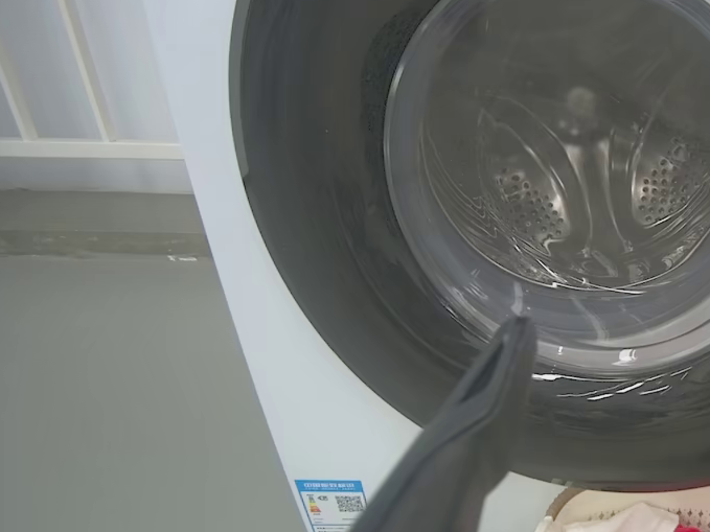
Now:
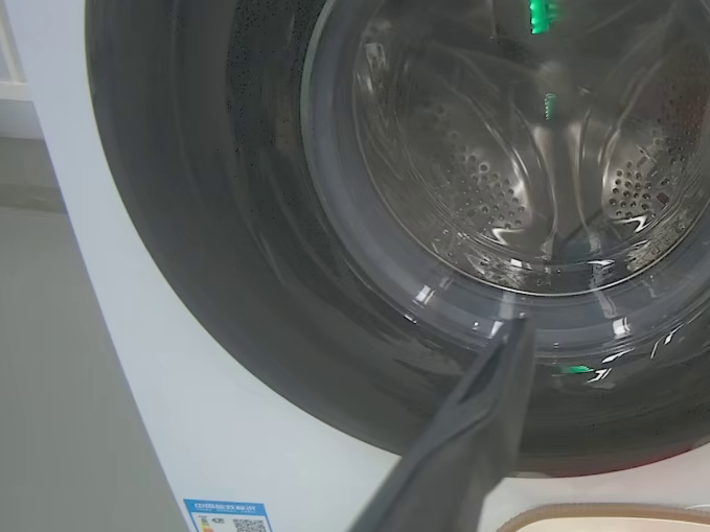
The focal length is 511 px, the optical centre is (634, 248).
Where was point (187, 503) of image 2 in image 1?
[298, 483]
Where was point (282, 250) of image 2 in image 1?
[376, 261]
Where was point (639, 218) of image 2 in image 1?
[667, 222]
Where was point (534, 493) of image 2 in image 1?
hidden
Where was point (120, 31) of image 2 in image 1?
[256, 102]
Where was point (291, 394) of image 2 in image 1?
[386, 380]
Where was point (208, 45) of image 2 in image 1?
[317, 106]
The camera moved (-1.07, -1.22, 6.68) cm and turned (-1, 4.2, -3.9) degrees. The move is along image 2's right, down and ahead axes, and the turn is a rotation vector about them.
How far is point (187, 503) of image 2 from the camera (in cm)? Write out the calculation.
In image 1: (298, 483)
Lens distortion: too large to triangulate
Depth: about 42.5 cm
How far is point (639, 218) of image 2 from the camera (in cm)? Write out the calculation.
In image 1: (667, 222)
Lens distortion: small
Corrected for the turn = (667, 222) rotated by (1, -4.2, 3.9) degrees = (632, 214)
Parallax in x = 632 - 639 = -7 px, too small to triangulate
Depth: about 39.3 cm
